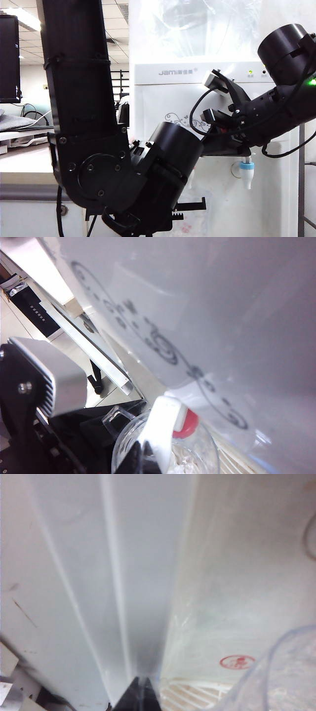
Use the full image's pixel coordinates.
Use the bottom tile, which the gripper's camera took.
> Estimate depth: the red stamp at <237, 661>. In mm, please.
170mm
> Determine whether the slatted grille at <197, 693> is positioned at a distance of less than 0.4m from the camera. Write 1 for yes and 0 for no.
1
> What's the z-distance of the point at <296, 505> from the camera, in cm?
7.6cm
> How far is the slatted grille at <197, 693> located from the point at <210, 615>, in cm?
10.9cm
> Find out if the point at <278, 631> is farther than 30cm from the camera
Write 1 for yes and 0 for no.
0
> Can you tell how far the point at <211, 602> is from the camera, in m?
0.120m
